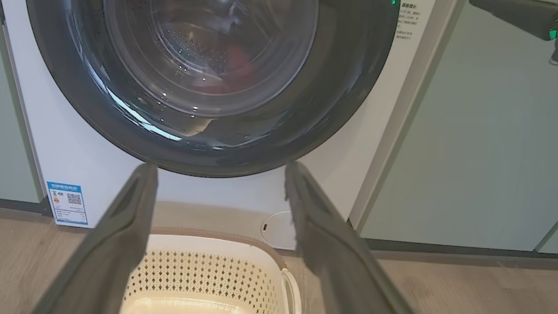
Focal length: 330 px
### the camera and the blue energy sticker at 65,203 less than 120 cm apart? Write 1 for yes and 0 for no.
1

### the camera and the spot at pixel 103,163 less than 70 cm apart? Write 1 for yes and 0 for no.
1

### the camera and the washing machine at 26,102 less than 30 cm apart? Write 1 for yes and 0 for no.
0

### the camera and the spot at pixel 175,245 less than 70 cm apart? Write 1 for yes and 0 for no.
1

### the camera and the round filter cap at 276,229 less than 50 cm apart? Write 1 for yes and 0 for no.
0

### the camera and the spot at pixel 532,243 less than 40 cm apart? Write 1 for yes and 0 for no.
0

